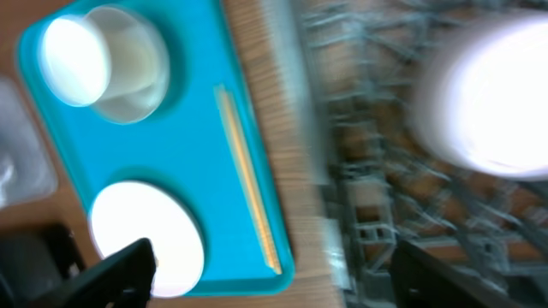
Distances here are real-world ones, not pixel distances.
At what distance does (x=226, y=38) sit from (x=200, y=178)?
0.565 ft

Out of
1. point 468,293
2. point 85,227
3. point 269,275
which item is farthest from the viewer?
point 85,227

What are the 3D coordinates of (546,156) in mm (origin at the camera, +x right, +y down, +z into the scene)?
(171, 2, 171)

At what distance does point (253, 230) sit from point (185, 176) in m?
0.113

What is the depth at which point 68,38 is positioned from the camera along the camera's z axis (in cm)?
24.6

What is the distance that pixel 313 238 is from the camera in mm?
336

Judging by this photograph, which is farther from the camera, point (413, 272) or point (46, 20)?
point (46, 20)

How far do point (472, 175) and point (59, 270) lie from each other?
1.962ft

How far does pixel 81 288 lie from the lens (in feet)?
0.200

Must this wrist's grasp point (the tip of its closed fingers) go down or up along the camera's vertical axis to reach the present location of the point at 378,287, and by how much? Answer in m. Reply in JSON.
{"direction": "down", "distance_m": 0.115}

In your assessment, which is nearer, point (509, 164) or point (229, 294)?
point (509, 164)

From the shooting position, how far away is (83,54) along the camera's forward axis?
9.76 inches

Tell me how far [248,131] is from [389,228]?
0.187 metres

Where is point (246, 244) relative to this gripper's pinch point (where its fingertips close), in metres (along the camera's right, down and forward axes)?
(-0.033, 0.086, 0.272)

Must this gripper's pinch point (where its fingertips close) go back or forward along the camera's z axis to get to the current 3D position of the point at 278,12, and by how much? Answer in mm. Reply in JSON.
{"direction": "forward", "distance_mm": 88}

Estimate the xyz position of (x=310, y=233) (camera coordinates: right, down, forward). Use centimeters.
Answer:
(4.7, 9.8, 33.6)

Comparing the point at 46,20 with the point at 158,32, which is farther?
the point at 46,20

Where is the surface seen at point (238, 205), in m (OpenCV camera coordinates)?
(-0.042, 0.067, 0.353)

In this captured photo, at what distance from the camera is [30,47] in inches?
14.41

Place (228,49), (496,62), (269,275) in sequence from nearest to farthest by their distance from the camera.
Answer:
1. (496,62)
2. (228,49)
3. (269,275)

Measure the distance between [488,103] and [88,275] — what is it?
21.4 centimetres

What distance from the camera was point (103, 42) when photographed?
0.798 ft

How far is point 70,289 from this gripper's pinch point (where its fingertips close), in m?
0.056

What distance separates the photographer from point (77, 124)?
390mm

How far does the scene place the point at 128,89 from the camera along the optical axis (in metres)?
0.284

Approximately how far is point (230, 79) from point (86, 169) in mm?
274

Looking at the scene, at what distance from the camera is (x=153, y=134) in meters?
0.358
